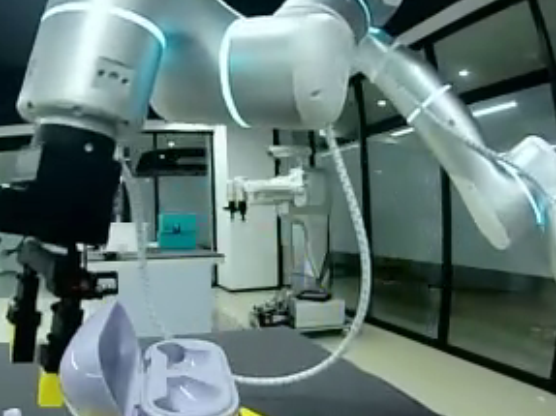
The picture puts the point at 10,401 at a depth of 0.3 meters.
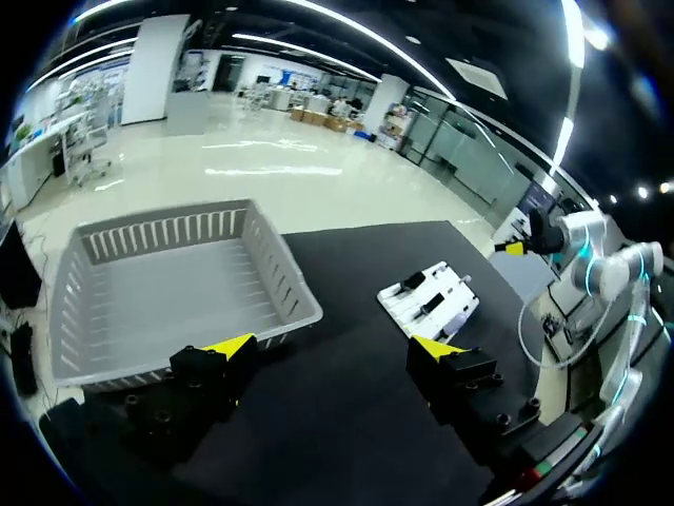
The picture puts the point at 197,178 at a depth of 1.8 meters.
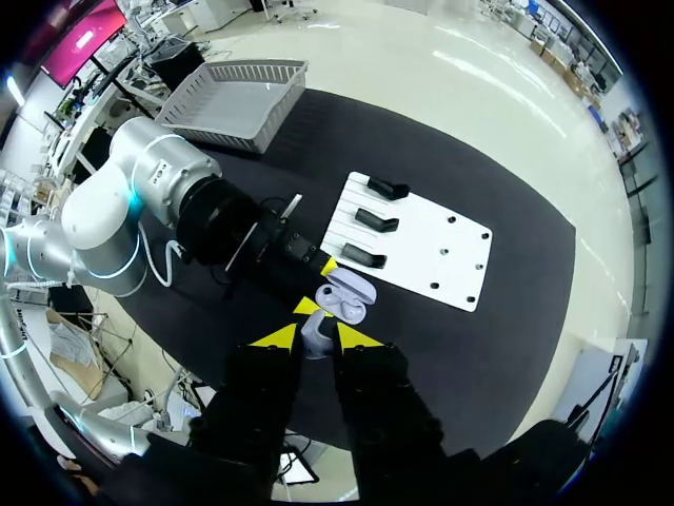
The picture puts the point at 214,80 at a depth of 0.5 meters.
